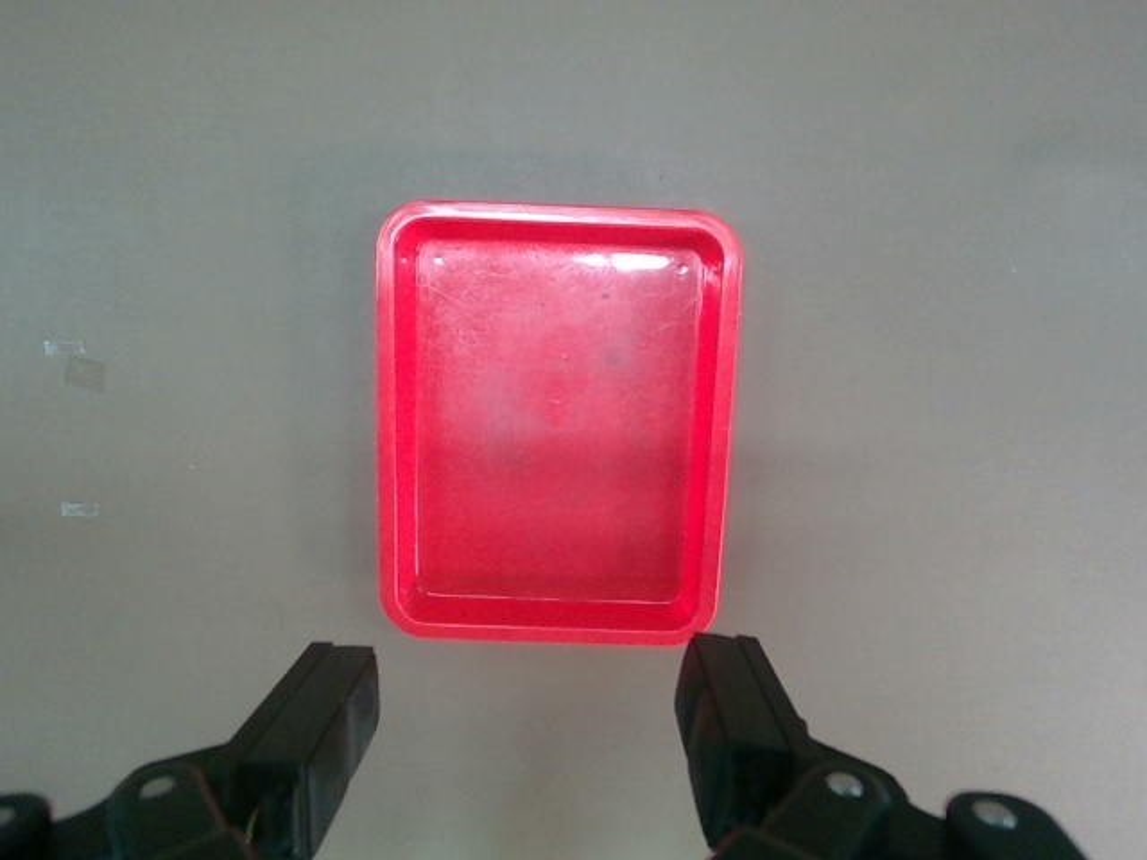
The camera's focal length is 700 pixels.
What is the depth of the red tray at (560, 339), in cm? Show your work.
Real size ≈ 33.0 cm
Edges: (548, 641), (560, 207)
Size in the image = √((560 - 548)² + (641 - 207)²) = 434 px
Depth = focal length · real size / size in the image = 700 · 33.0 / 434 = 53.2 cm
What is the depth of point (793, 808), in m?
0.12
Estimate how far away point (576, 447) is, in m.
0.55
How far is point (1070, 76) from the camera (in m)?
0.50
